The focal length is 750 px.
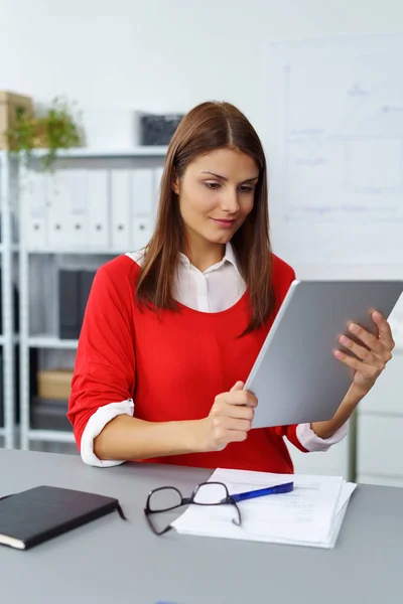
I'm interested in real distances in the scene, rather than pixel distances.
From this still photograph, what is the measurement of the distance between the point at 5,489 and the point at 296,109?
2.31 metres

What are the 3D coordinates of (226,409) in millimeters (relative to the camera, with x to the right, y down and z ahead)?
(39, 171, 1190)

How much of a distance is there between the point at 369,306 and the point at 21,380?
235cm

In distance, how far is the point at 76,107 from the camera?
11.0 feet

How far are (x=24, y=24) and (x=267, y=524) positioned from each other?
9.73 ft

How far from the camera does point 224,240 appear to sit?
154 cm

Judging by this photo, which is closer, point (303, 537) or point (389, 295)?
point (303, 537)

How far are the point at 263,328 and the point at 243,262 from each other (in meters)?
0.17

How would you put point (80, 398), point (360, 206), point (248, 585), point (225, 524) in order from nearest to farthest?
1. point (248, 585)
2. point (225, 524)
3. point (80, 398)
4. point (360, 206)

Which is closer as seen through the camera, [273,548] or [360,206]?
[273,548]

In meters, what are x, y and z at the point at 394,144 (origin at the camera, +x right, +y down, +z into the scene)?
(0.79, -0.64, 3.04)

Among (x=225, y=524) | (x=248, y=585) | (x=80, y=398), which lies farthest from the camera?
(x=80, y=398)

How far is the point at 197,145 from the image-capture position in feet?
4.87

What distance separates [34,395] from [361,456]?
145 centimetres

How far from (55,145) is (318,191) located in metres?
1.13

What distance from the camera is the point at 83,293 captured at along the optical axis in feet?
10.2

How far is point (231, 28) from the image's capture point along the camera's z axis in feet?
10.3

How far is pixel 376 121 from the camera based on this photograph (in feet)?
9.99

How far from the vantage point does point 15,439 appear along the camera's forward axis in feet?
10.9

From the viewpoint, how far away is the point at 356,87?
3.05 m

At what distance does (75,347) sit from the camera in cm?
322

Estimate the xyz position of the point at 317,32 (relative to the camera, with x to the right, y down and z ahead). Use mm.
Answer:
(476, -1103, 3049)

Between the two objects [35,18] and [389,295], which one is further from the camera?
[35,18]
